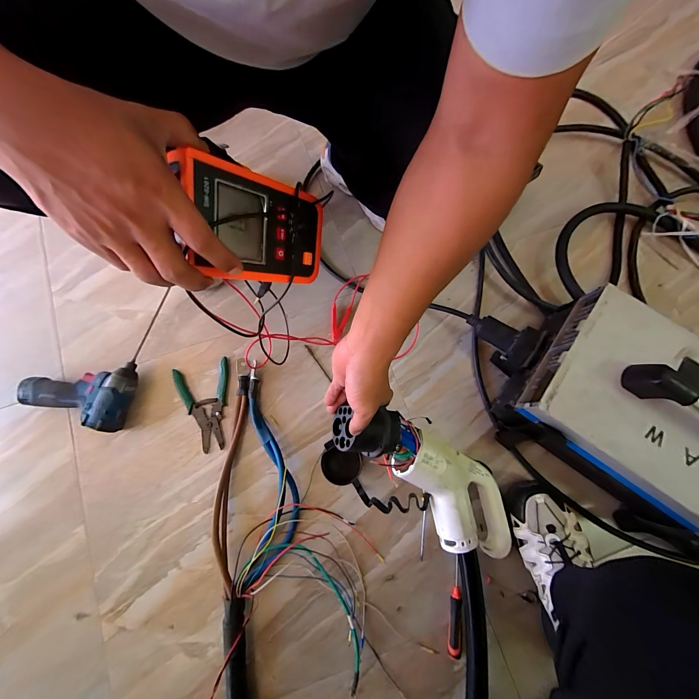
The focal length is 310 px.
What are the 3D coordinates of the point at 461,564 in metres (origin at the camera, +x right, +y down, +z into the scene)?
(0.180, 0.347, 0.497)

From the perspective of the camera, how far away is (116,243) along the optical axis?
0.702 ft

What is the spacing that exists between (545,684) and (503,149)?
0.749 m

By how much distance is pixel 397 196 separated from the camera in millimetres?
272

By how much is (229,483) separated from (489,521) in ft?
1.481

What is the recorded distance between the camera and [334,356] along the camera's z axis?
1.242ft

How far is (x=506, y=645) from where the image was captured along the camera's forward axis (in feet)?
1.633

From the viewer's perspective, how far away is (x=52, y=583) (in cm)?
51.2

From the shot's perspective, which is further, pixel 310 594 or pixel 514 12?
pixel 310 594

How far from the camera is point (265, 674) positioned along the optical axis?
1.593ft

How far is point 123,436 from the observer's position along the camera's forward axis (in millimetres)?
573

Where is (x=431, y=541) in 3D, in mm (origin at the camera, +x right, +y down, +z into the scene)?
(140, 326, 525)

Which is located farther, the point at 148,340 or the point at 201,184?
the point at 148,340

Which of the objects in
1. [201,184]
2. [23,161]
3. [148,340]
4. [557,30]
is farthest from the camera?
[148,340]

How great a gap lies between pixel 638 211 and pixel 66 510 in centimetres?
127.3

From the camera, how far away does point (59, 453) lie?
1.842 ft

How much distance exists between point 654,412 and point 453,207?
0.443 m

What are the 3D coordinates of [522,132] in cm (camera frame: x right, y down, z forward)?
(11.1, -14.0, 19.9)

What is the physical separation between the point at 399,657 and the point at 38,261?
1.008m

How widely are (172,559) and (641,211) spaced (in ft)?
3.777

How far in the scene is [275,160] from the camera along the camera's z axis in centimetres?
71.1

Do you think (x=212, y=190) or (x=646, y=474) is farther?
(x=646, y=474)

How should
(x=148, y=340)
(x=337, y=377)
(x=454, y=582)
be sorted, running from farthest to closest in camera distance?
(x=148, y=340)
(x=454, y=582)
(x=337, y=377)
